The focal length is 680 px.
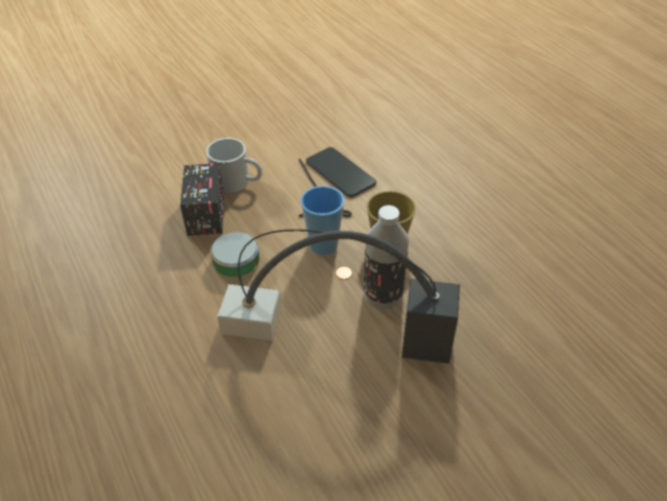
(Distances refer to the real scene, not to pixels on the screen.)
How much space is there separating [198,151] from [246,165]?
0.16m

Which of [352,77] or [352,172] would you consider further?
[352,77]

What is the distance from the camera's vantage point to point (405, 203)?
1224 millimetres

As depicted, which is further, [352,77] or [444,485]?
[352,77]

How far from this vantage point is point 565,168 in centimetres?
139.6

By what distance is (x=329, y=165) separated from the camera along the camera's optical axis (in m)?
1.40

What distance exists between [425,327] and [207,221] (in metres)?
0.47

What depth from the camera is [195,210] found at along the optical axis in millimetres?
1223

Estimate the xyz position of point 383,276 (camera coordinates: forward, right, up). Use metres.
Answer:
(1.082, 0.079, -0.041)

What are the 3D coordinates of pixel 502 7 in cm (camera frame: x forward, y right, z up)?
(188.6, 46.9, 67.2)

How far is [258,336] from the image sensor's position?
1.09 metres

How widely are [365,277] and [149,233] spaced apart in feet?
1.42

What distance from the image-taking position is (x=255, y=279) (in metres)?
1.05

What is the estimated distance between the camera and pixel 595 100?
5.136 ft

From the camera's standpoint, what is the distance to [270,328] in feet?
3.51

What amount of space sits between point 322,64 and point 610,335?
96.5 cm

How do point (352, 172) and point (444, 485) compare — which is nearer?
point (444, 485)
